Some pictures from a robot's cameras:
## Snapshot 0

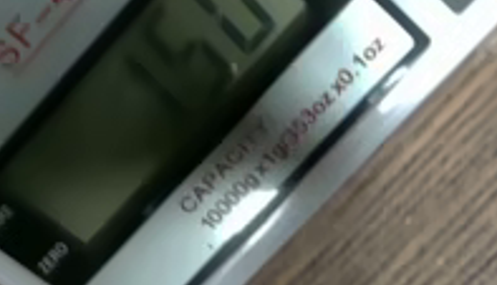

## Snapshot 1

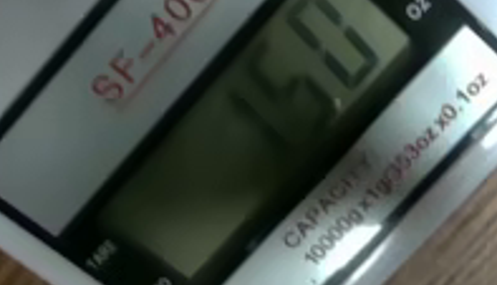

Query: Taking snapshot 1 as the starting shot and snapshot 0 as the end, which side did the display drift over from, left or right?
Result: right
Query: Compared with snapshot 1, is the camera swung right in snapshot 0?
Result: yes
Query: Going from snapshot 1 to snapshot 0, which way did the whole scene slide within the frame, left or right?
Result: left
